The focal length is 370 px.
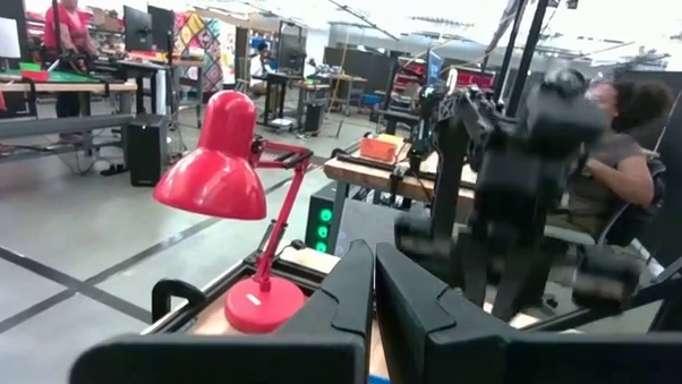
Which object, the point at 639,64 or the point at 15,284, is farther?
the point at 639,64

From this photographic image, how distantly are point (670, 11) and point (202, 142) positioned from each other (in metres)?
5.893

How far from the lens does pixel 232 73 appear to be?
18.234ft

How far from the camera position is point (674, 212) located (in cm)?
298.1

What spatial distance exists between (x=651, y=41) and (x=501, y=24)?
175.6cm

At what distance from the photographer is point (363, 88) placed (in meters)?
5.843

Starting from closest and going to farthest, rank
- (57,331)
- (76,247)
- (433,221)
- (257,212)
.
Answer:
(433,221) → (257,212) → (57,331) → (76,247)

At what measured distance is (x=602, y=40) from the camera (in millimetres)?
4721

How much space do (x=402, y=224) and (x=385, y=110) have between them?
9.979ft

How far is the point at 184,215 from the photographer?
3.077 m

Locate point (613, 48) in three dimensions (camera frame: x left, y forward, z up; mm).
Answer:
(-3486, 4661, 1841)

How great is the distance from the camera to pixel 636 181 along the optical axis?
5.496 ft

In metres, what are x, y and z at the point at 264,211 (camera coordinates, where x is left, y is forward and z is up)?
(0.085, 0.409, -0.022)

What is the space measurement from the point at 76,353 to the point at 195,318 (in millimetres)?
1387

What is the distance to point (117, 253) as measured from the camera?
2.373 m

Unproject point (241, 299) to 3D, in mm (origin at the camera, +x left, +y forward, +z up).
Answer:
(180, 663, -196)

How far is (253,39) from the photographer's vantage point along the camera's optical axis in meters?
5.607

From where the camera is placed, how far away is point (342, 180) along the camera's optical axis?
1.819 meters

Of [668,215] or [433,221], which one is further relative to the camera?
[668,215]

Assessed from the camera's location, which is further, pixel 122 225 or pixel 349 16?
pixel 349 16

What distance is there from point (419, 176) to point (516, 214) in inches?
61.42

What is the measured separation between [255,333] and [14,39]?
3.377 m

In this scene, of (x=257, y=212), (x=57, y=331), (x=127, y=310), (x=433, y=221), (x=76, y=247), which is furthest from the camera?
(x=76, y=247)
